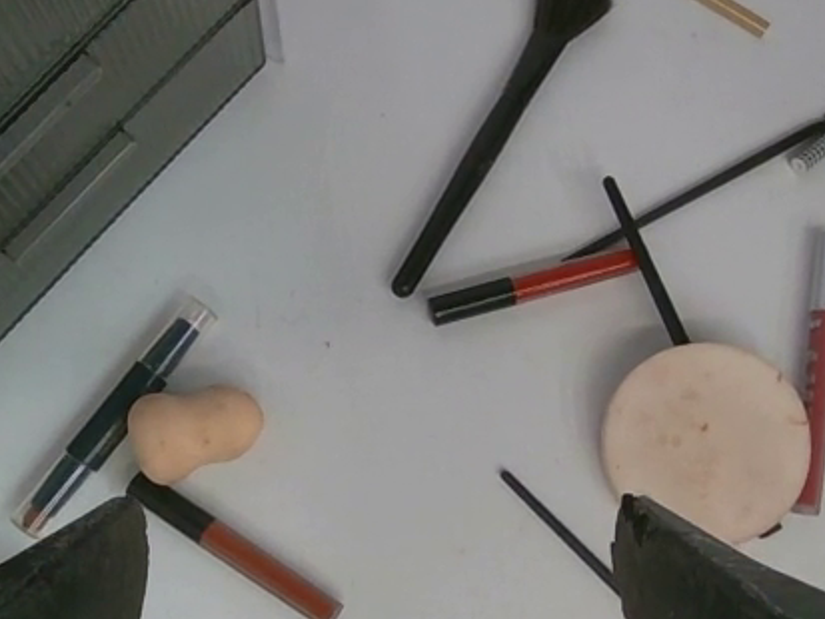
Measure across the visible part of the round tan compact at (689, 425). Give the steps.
Physical size ≈ 8.6 cm
Edge pixels: (616, 394), (805, 476)
Size in pixels = √((805 - 616)² + (476 - 394)²) = 206 px
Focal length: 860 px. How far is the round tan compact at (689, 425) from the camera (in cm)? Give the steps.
Distance from the camera = focal length · physical size / size in pixels = 860 · 8.6 / 206 = 35.9 cm
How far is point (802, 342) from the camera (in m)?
0.40
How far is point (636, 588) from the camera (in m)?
0.13
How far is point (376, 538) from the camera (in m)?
0.37
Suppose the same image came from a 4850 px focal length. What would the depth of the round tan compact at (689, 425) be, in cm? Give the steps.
Distance from the camera = focal length · physical size / size in pixels = 4850 · 8.6 / 206 = 202.5 cm
